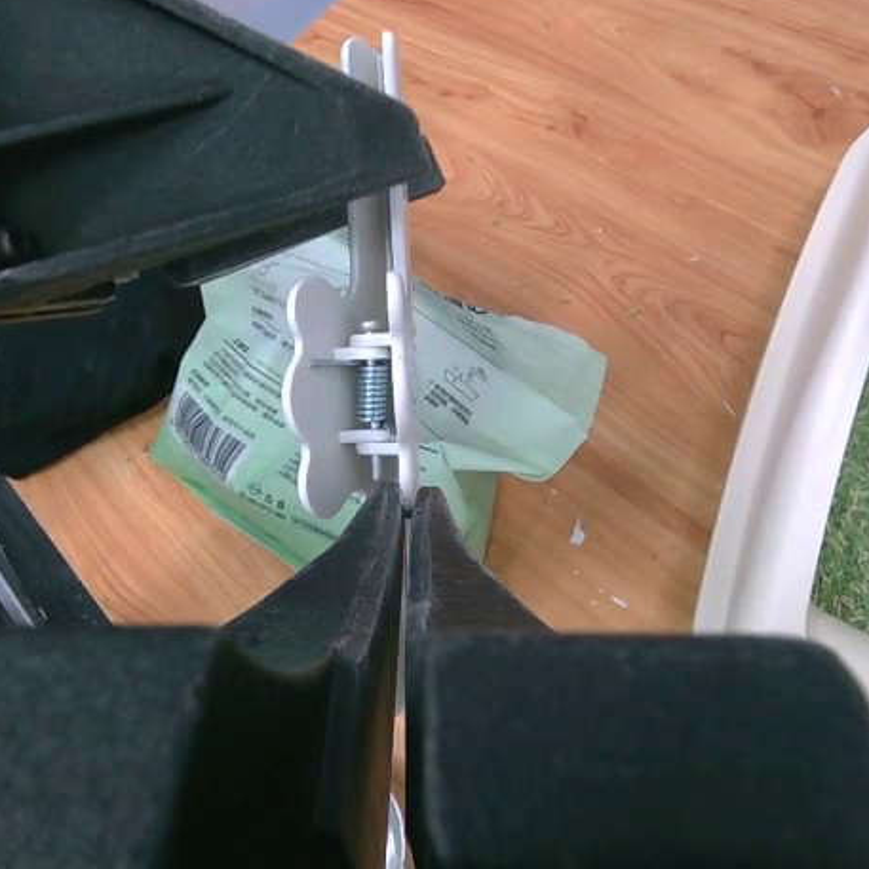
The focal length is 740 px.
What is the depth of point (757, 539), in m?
0.293
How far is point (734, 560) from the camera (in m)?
0.303
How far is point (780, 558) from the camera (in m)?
0.280
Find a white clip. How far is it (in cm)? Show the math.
Pixel: (347, 388)
Edges: (295, 354), (411, 349)
Size in pixels = √((411 - 295)² + (354 - 349)²) = 116 px
Actual size ≈ 2.2 cm
Distance from the camera = focal length · actual size / size in pixels = 740 · 2.2 / 116 = 14.0 cm
